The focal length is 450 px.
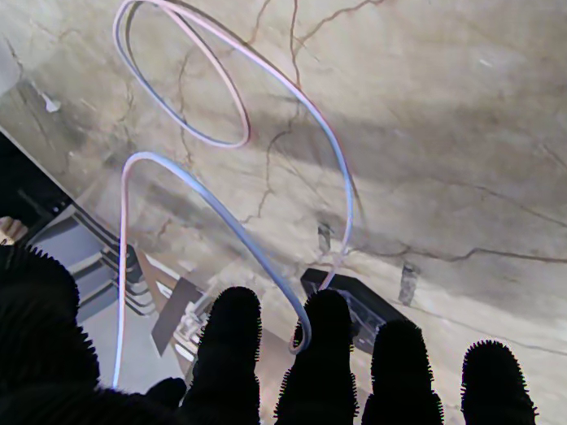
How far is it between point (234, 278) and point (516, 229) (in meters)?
0.395

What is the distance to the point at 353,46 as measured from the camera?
0.134 meters

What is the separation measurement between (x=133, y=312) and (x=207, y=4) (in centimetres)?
76.7

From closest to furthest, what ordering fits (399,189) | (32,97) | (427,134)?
(427,134)
(399,189)
(32,97)

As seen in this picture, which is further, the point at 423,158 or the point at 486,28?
the point at 423,158

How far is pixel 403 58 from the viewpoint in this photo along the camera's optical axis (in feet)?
0.412

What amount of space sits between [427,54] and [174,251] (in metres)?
0.553

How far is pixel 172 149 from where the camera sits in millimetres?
309

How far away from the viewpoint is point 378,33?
0.125 m

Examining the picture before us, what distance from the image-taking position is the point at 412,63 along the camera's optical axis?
0.410 feet

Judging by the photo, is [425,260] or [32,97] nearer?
[425,260]

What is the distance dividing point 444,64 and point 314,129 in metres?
0.071

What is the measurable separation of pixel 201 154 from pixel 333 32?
0.163 metres

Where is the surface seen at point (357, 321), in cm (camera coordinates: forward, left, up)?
(28.8, -4.9, -7.1)

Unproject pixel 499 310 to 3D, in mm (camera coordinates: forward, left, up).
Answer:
(195, -98, -44)

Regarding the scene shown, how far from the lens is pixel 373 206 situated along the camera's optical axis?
19.7 centimetres

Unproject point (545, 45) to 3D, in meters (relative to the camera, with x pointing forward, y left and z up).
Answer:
(0.097, -0.059, 0.038)

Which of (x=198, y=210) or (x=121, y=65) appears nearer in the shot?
(x=121, y=65)

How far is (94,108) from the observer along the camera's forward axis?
13.71 inches

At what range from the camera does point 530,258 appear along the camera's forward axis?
0.155 m

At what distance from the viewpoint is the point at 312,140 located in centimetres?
18.9

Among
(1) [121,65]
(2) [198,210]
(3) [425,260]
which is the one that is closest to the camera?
(3) [425,260]

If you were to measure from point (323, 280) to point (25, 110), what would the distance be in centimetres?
42.0
